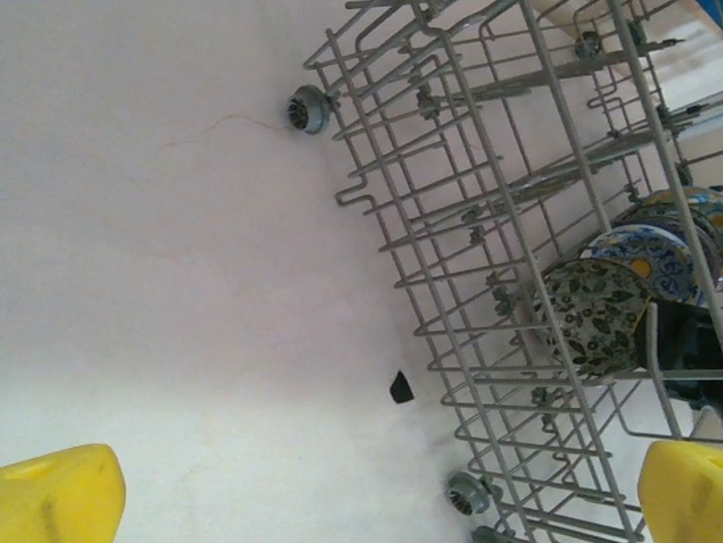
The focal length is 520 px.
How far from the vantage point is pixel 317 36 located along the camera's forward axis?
16.98 inches

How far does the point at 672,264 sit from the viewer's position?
521 mm

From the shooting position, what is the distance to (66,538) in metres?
0.080

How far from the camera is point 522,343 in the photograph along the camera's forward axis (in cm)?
49.1

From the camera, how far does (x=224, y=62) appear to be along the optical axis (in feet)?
1.236

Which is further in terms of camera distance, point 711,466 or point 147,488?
point 147,488

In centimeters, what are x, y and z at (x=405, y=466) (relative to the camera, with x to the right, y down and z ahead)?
(3.5, 15.4, 40.9)

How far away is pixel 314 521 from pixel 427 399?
0.438 ft

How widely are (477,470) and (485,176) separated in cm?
26.7

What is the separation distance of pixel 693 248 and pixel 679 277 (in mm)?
329

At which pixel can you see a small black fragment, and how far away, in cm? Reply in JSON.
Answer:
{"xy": [401, 386], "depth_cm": 42.0}

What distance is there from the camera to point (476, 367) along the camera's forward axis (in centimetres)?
42.5

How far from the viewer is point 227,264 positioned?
352 mm

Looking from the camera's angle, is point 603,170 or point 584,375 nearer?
point 584,375

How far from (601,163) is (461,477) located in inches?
15.95

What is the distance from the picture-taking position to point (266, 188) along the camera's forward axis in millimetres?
379

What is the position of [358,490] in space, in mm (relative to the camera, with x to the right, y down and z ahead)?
(-2, 161, 380)

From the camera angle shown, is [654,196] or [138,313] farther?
[654,196]
